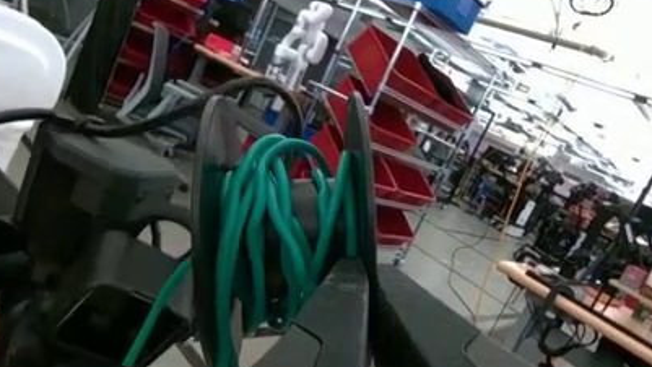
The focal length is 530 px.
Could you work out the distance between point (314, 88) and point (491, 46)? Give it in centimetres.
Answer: 271.7 centimetres
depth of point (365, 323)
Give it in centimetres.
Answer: 7.7 centimetres
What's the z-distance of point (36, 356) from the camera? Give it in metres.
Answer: 0.223 metres
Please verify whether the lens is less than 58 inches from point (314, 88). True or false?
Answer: false
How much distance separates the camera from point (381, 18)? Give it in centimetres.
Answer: 336.2 centimetres
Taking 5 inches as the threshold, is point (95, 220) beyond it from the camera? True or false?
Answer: true
